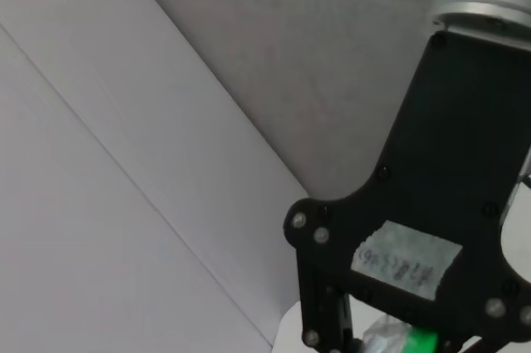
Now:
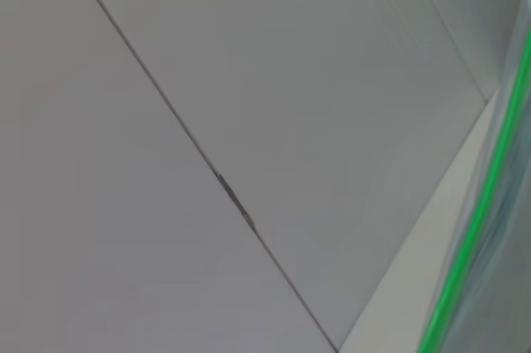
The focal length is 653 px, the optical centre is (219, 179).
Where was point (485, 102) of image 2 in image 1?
[262, 337]
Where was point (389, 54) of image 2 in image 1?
[154, 318]
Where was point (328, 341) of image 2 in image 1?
out of view
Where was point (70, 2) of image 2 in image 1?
out of view
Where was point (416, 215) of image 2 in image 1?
out of view
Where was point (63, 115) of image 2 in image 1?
out of view
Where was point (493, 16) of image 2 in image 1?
[254, 247]
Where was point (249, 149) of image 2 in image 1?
out of view
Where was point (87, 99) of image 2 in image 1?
out of view
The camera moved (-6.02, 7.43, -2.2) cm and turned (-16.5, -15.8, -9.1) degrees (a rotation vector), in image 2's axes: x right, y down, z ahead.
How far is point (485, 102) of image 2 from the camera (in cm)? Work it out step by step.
In image 1: (262, 337)
Lens distortion: small
Corrected for the turn = (262, 337) rotated by (16.5, 15.8, 9.1) degrees = (436, 168)
Shift in y = 168 − 102 = 66 px
Pixels from centre = 168 − 179 = -11 px
Depth = (focal length × move down − pixels from centre × move ahead) / shift = (653 × 7.43 − (-11) × (-2.2)) / 66 = (4851.79 − 24.2) / 66 = 4827.59 / 66 = 73.1 cm
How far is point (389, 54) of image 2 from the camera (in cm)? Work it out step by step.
In image 1: (154, 318)
Lens distortion: small
Corrected for the turn = (154, 318) rotated by (16.5, 15.8, 9.1) degrees = (329, 130)
Shift in y = 130 − 54 = 76 px
Pixels from centre = 130 − 179 = -49 px
Depth = (focal length × move down − pixels from centre × move ahead) / shift = (653 × 7.43 − (-49) × (-2.2)) / 76 = (4851.79 − 107.8) / 76 = 4743.99 / 76 = 62.4 cm
